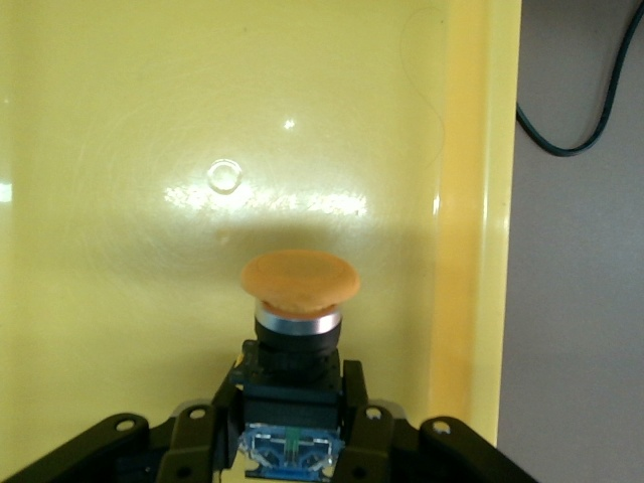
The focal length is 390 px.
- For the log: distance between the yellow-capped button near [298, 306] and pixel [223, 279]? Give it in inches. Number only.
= 3.1
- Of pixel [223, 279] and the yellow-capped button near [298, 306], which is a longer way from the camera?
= pixel [223, 279]
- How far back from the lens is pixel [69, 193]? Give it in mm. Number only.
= 183
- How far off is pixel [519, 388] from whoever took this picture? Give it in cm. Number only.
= 21.4
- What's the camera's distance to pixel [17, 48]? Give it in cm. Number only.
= 17.8
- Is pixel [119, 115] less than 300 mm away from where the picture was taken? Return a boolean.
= True
